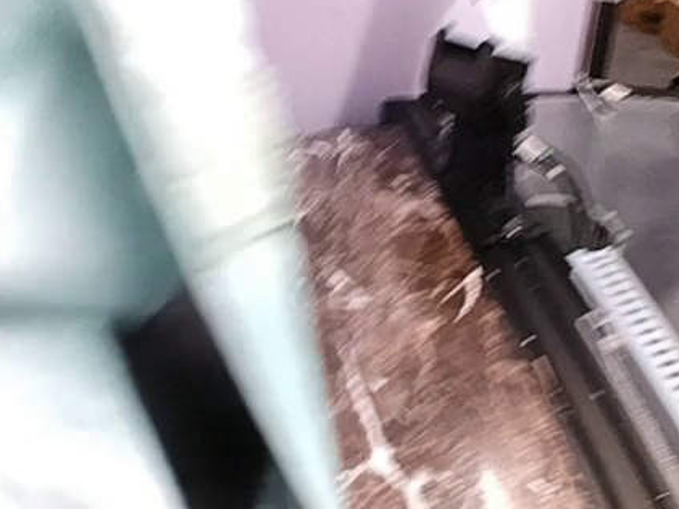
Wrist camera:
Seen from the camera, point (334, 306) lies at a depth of 41 centimeters.
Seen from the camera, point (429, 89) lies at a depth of 45 centimeters.
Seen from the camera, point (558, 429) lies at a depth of 32 centimeters.
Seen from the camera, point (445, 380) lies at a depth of 35 centimeters.
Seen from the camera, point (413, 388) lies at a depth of 35 centimeters.
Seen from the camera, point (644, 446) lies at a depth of 30 centimeters.
